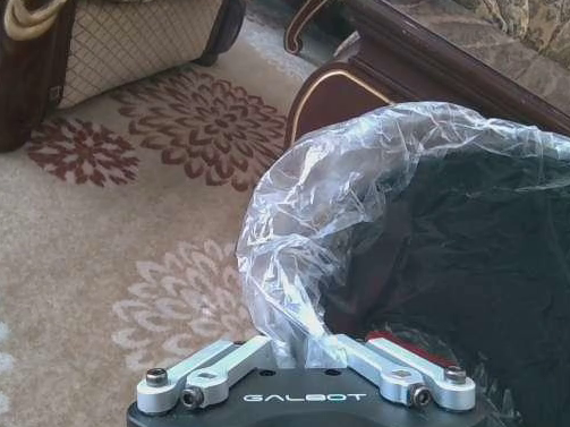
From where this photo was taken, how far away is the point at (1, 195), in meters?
0.707 m

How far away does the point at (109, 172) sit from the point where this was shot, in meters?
0.869 m

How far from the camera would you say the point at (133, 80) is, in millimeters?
1078 mm

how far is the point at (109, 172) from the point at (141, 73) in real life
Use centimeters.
33.5 cm

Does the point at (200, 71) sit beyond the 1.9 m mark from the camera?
nope

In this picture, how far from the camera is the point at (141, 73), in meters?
1.080 m

